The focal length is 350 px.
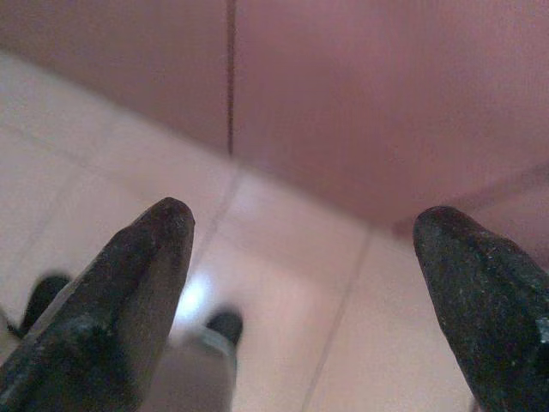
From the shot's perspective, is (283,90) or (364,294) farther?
(364,294)

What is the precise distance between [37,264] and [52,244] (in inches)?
1.75

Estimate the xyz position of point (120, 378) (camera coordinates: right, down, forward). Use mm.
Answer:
(-27, 32, 61)

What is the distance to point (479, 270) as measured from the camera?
6.9 cm

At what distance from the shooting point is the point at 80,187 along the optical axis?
69.3cm

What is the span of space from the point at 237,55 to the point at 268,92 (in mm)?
58

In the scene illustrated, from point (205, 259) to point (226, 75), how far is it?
15.04 inches

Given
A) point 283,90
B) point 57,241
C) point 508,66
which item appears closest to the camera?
point 508,66

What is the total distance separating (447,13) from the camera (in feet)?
0.77

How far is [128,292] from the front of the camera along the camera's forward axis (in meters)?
0.06

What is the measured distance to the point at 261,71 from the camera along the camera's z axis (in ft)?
1.28

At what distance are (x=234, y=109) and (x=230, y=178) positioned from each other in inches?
9.77

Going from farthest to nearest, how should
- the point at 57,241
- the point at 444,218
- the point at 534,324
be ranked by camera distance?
the point at 57,241 > the point at 444,218 > the point at 534,324

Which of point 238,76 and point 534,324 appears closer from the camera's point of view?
point 534,324

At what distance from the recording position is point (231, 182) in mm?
721

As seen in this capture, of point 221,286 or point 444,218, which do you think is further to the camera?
point 221,286

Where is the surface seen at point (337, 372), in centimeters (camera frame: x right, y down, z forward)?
(12.2, 32.5, 65.5)

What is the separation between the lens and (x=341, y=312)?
684 millimetres

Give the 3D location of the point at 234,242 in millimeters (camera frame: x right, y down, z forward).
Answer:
(-79, 83, 701)

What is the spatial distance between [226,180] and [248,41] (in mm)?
391

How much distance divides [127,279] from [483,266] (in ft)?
0.23

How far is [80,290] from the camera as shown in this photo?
61 mm

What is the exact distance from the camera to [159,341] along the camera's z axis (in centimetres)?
7.7
